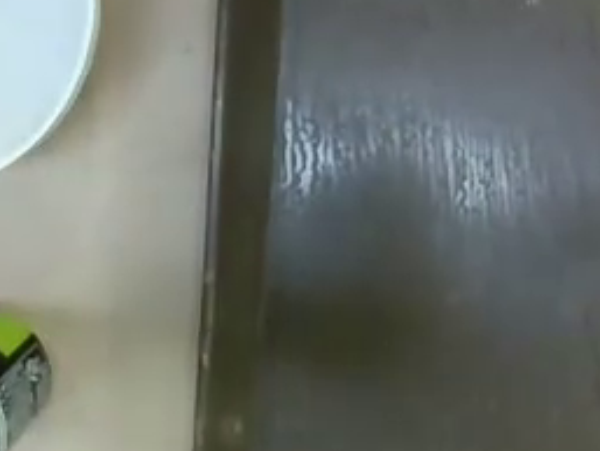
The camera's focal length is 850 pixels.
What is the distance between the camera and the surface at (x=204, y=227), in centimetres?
29.2
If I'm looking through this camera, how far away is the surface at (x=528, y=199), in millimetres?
288
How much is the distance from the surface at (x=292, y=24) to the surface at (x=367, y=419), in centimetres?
14.2
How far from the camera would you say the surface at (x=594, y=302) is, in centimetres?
29.4
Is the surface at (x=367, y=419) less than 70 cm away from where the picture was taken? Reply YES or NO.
YES
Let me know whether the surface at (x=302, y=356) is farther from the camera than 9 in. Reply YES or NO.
YES
